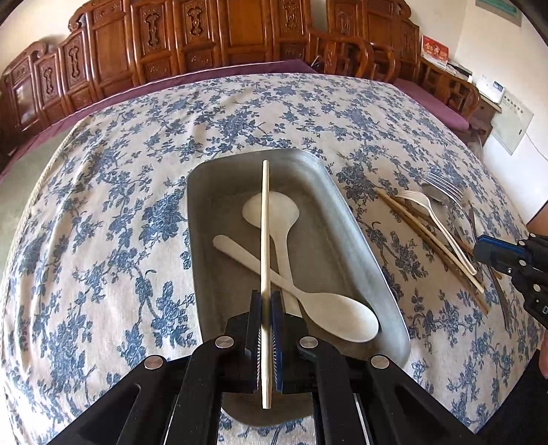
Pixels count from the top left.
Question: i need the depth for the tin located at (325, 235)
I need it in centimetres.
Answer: about 22.0 centimetres

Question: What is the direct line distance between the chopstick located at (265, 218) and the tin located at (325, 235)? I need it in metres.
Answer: about 0.088 metres

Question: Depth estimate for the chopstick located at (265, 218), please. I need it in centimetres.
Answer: about 15.5 centimetres

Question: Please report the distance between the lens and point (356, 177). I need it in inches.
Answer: about 10.9 inches

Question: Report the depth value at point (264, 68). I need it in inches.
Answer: about 35.5 inches

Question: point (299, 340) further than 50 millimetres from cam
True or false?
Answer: true

